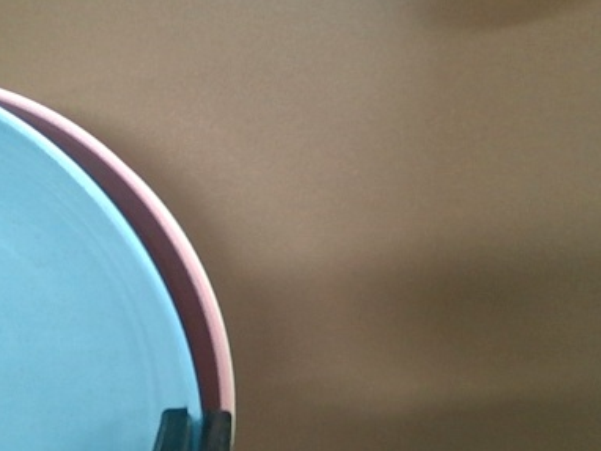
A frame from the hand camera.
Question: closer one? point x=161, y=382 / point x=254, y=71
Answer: point x=161, y=382

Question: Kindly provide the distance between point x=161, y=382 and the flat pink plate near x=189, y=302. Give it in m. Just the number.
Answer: 0.027

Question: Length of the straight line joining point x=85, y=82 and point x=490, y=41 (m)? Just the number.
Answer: 0.139

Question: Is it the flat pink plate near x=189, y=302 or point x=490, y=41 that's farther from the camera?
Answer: point x=490, y=41

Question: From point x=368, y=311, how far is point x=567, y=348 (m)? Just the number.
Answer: 0.064

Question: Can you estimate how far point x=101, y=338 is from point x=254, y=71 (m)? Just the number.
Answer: 0.105

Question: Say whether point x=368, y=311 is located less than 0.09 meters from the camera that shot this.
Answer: No

